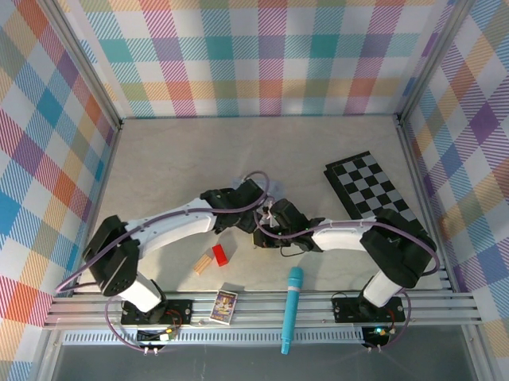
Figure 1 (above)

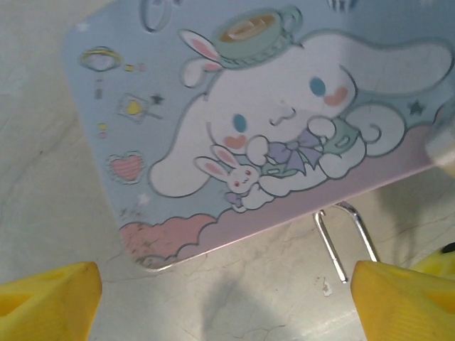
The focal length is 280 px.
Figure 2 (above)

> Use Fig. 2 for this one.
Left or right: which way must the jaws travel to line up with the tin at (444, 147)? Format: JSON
{"estimate": "right"}
